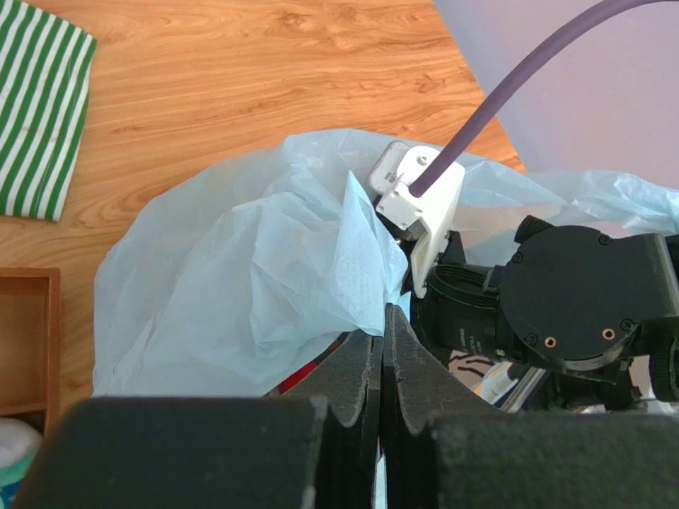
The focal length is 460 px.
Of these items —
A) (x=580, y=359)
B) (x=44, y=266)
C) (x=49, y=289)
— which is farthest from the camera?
(x=44, y=266)

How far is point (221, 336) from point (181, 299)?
2.3cm

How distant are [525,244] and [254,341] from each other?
0.118 metres

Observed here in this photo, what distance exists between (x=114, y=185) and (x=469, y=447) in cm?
44.4

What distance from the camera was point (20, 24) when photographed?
0.413m

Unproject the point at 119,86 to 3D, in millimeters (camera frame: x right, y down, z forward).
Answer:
(-205, -158, 453)

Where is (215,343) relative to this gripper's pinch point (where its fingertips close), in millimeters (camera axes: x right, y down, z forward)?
(-62, 14, 34)

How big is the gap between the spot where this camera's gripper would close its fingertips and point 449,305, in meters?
0.127

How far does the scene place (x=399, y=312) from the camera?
0.141 metres

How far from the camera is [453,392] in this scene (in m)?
0.081

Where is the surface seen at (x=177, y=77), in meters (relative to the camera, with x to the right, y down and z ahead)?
(-0.165, -0.182, 0.491)

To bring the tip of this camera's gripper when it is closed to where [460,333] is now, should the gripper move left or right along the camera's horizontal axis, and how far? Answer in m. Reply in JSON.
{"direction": "right", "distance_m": 0.056}

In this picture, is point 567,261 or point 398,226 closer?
point 567,261

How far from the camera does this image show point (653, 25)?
2.124 ft

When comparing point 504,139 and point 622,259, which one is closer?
point 622,259

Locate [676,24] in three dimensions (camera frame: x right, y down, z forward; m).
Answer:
(0.497, -0.341, 0.628)

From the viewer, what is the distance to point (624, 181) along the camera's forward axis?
25.4 cm

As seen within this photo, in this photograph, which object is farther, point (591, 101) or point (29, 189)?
point (591, 101)

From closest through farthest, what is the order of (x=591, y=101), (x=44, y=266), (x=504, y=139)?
(x=44, y=266) → (x=591, y=101) → (x=504, y=139)

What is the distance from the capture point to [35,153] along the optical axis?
386 millimetres

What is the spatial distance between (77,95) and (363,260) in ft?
1.205

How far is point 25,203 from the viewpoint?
37.0 cm

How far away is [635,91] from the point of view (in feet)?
2.270

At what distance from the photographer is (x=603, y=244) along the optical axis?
0.567 ft

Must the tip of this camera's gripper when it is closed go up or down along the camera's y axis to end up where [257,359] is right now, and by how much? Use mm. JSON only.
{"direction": "down", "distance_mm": 20}

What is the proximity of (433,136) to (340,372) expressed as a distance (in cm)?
66.2

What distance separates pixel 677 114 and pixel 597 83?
5.29 inches
